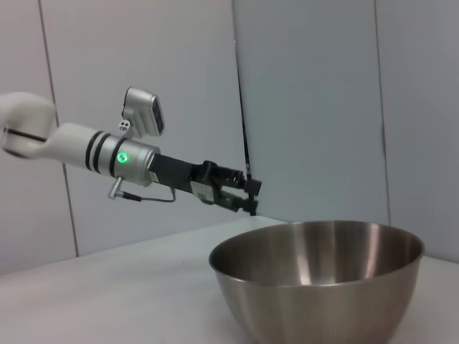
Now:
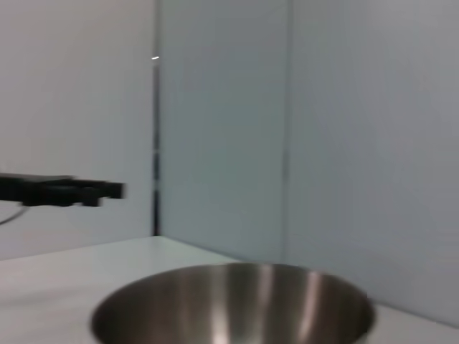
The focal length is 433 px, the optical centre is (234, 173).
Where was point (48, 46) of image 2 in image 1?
[139, 47]
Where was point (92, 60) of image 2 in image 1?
[179, 54]
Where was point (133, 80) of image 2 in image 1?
[218, 68]
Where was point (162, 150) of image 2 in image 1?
[251, 133]
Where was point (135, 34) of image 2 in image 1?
[216, 22]
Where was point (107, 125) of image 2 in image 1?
[199, 115]
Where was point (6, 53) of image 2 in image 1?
[104, 58]
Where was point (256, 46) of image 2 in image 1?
[341, 17]
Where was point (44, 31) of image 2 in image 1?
[135, 32]
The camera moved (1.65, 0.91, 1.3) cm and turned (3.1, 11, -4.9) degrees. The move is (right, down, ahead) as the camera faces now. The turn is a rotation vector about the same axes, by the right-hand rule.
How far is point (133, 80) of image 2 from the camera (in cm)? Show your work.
In image 1: (218, 68)
Lens distortion: small
Without the rotation = (218, 68) rotated by (-3.1, -11, 4.9) degrees = (142, 86)
Shift in x = 142 − 133 = 9 px, too small to triangulate
Depth ≈ 96.5 cm
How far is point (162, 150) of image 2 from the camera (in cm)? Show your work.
In image 1: (251, 133)
Lens distortion: small
Without the rotation = (251, 133) rotated by (-3.1, -11, 4.9) degrees = (170, 154)
Shift in x = 170 − 162 = 8 px, too small to triangulate
Depth ≈ 101.1 cm
